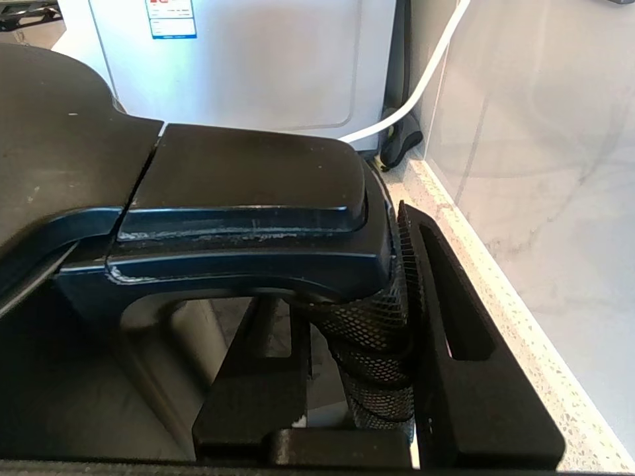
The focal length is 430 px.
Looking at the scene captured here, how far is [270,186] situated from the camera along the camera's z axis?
3.46 inches

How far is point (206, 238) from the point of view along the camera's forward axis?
0.08 metres

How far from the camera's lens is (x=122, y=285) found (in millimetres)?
77

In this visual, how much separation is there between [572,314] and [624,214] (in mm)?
86

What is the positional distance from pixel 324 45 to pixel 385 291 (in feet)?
1.52

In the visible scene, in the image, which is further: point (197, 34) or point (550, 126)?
point (197, 34)

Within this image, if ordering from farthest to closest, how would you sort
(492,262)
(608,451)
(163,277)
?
(492,262), (608,451), (163,277)

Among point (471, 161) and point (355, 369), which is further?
point (471, 161)

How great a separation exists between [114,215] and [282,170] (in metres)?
0.04

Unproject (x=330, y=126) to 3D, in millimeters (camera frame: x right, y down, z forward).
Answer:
(16, -144, 549)

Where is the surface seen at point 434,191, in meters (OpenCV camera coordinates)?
(0.135, -0.053, 0.486)

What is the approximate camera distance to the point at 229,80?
480 millimetres

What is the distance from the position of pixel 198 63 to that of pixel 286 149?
41.7 cm

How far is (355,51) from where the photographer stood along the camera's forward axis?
502 millimetres

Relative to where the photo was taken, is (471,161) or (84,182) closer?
(84,182)

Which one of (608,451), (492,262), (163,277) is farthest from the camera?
(492,262)

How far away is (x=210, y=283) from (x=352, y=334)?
0.03m

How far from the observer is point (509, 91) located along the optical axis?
0.35 metres

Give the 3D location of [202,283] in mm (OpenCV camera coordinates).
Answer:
(-22, 9, 82)

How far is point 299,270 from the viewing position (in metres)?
0.08

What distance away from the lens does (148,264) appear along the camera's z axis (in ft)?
0.25

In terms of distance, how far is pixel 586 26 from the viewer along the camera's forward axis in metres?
0.26

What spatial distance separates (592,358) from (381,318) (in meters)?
0.27
